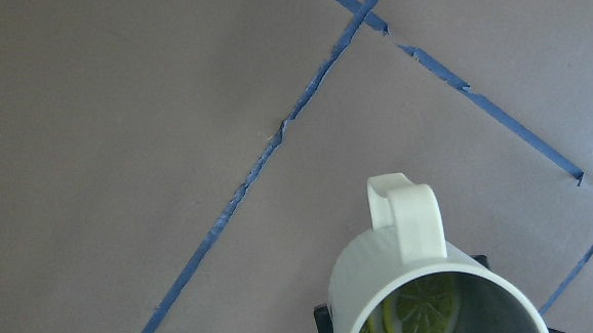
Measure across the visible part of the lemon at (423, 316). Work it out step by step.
True size ≈ 3.6 cm
Endpoints: (386, 326), (459, 308)
Size in pixels = sqrt((459 - 386)^2 + (326 - 308)^2) = 75 px
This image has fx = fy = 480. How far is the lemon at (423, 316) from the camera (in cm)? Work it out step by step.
Distance from the camera = focal length * true size / size in pixels = 480 * 3.6 / 75 = 23.0 cm
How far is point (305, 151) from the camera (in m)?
0.410
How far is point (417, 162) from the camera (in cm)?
44.4
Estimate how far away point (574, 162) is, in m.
0.495
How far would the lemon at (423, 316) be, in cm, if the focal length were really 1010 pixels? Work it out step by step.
Distance from the camera = focal length * true size / size in pixels = 1010 * 3.6 / 75 = 48.5 cm
